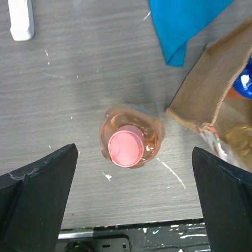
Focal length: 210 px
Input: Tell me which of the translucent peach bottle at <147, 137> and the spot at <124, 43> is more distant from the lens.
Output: the spot at <124, 43>
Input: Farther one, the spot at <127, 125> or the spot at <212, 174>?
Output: the spot at <127, 125>
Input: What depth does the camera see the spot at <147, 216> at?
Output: 39 centimetres
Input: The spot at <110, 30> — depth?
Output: 35 centimetres
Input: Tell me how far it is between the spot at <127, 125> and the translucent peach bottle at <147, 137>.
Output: 3 centimetres
